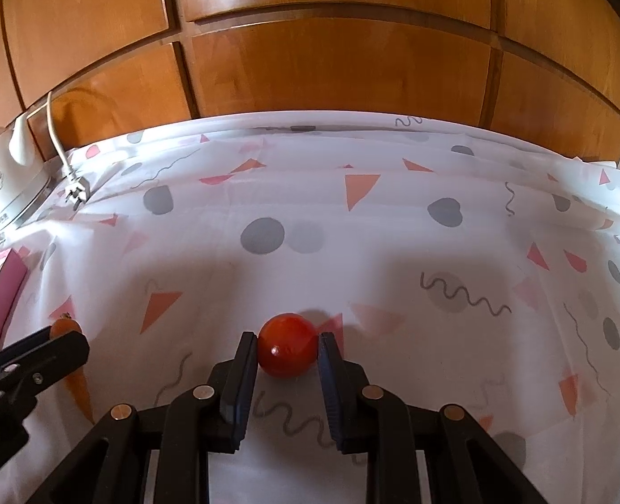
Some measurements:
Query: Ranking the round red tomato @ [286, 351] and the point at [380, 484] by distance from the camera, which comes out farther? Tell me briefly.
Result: The round red tomato @ [286, 351] sits farther back.
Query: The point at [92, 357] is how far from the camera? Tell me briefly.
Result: 0.119 metres from the camera.
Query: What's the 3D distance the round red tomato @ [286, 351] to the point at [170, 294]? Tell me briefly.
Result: About 0.093 metres.
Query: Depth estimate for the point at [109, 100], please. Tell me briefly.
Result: I'd say 0.277 metres.
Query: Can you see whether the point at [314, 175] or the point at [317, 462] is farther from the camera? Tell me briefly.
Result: The point at [314, 175] is the farther one.
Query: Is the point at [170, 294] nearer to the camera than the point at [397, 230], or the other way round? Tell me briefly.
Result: The point at [170, 294] is nearer the lens.
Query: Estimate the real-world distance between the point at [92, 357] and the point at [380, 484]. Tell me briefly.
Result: Somewhere around 0.167 metres.
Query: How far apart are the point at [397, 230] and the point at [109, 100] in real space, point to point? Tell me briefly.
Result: roughly 0.416 metres
